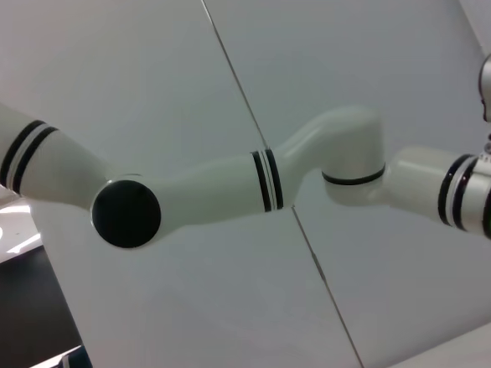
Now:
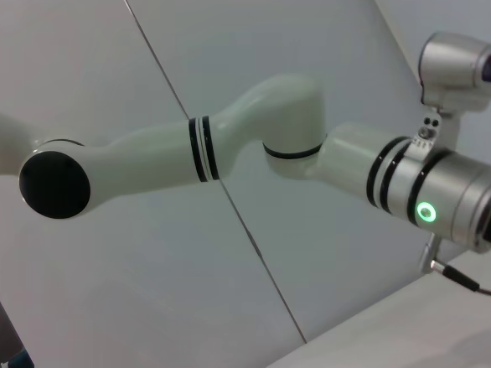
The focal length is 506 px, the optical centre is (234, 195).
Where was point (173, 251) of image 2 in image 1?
[234, 266]
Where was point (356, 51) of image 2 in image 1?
[443, 72]
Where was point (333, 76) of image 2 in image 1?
[416, 97]
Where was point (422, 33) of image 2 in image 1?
out of view
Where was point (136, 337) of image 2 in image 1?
[193, 349]
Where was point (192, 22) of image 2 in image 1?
[271, 35]
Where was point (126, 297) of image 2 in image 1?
[186, 308]
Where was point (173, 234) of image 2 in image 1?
[236, 249]
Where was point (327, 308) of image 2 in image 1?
[391, 340]
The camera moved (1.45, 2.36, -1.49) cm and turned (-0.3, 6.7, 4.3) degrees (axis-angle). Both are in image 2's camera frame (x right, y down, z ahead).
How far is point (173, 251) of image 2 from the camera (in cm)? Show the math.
Match in image 1: (234, 266)
Lens distortion: small
Without the rotation = (234, 266) rotated by (0.3, -6.7, -4.3) degrees = (180, 266)
Disparity in y = 266 - 251 = 15 px
Pixels from centre = 266 - 195 = 71 px
Depth = (focal length * move down - pixels from centre * move ahead) / disparity = (506 * 2.36 - 71 * (-1.49)) / 15 = (1194.16 - (-105.79)) / 15 = 1299.95 / 15 = 86.7 cm
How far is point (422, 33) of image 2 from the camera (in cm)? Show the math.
Match in image 1: out of view, so can't triangulate
Depth by eye ≈ 85.5 cm
